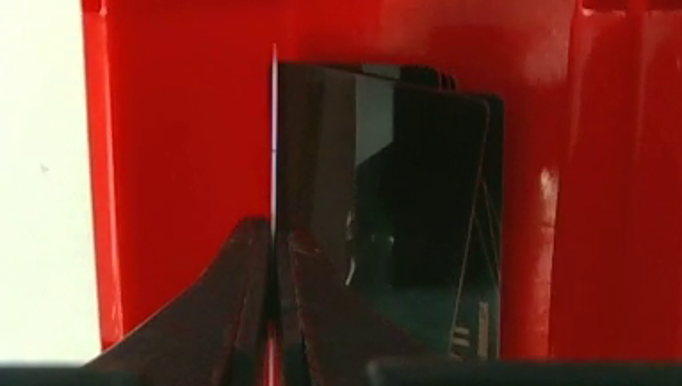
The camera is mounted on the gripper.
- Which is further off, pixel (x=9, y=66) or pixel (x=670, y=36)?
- Pixel (x=9, y=66).
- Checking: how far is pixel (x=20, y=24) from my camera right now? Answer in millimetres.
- Estimated at 291 mm.
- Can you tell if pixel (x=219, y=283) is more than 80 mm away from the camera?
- Yep
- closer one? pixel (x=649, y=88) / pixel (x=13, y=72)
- Pixel (x=649, y=88), it seems.
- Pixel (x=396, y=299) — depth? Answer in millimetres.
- Maybe 195 mm.
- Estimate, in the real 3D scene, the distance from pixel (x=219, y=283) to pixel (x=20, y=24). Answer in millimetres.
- It comes to 229 mm.
